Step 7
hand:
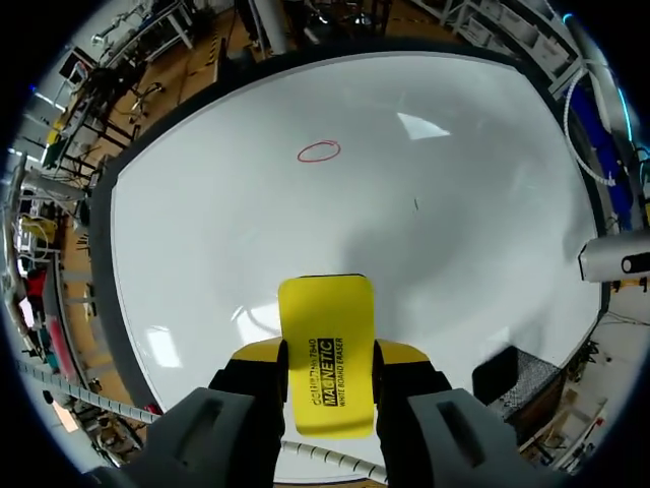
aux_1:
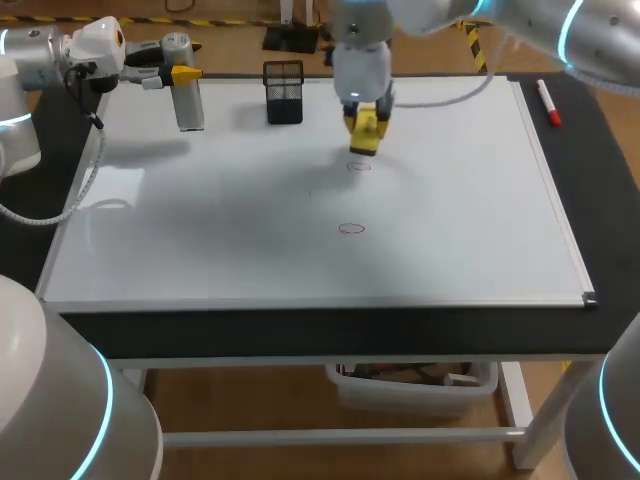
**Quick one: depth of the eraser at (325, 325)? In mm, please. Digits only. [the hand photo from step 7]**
97

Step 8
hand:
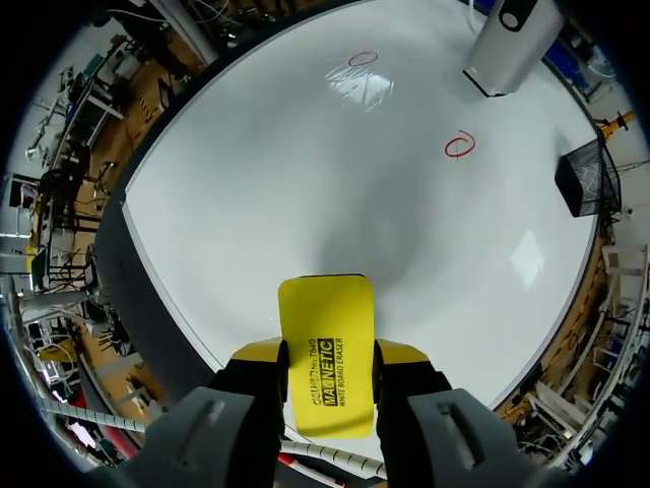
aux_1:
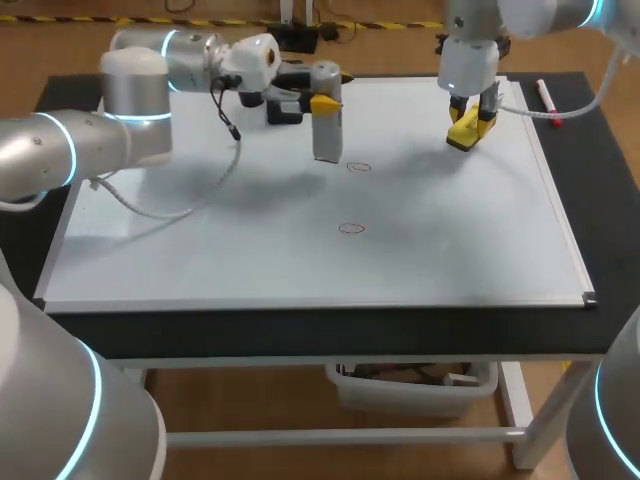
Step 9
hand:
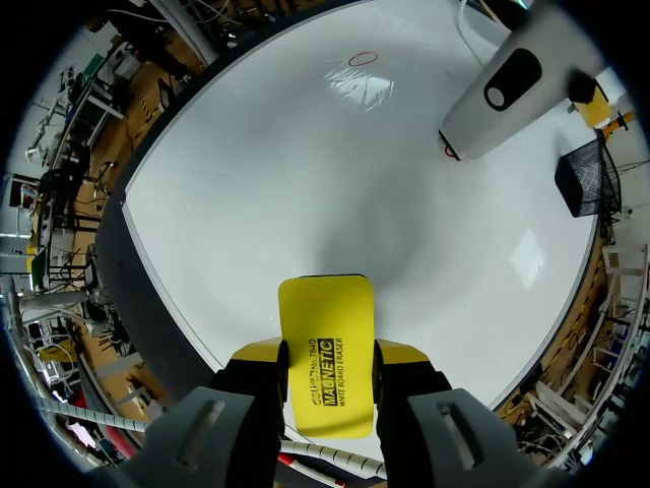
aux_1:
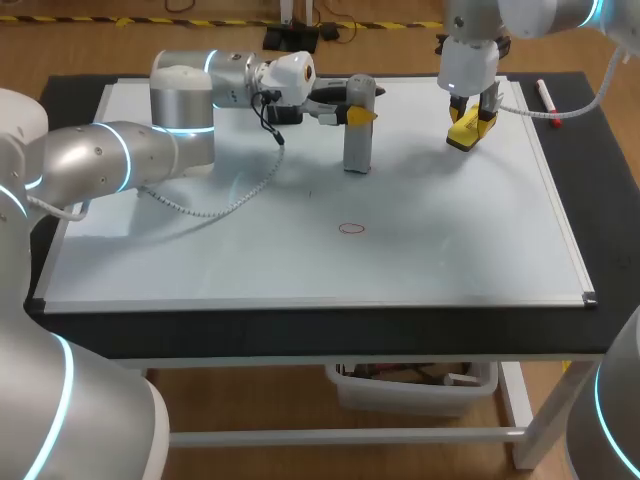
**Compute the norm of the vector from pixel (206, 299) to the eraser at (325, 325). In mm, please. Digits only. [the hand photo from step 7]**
170

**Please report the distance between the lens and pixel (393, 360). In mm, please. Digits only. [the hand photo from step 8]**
82

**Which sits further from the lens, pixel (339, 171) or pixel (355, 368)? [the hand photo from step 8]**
pixel (339, 171)

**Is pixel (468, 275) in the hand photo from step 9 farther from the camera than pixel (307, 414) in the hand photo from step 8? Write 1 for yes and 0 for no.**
1

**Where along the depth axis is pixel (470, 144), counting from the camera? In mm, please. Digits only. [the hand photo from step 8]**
167

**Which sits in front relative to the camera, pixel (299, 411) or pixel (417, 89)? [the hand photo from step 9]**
pixel (299, 411)

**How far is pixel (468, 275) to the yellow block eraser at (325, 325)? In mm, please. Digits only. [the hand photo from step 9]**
146

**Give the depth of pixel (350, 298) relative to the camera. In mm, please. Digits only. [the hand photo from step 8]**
99

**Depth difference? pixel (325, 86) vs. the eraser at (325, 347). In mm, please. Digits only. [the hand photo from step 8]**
88

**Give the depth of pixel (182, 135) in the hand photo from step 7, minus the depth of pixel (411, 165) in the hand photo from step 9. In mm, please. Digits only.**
49

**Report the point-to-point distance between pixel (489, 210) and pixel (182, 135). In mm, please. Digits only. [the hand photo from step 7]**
410

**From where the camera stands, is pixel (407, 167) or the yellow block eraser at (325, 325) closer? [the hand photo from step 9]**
yellow block eraser at (325, 325)

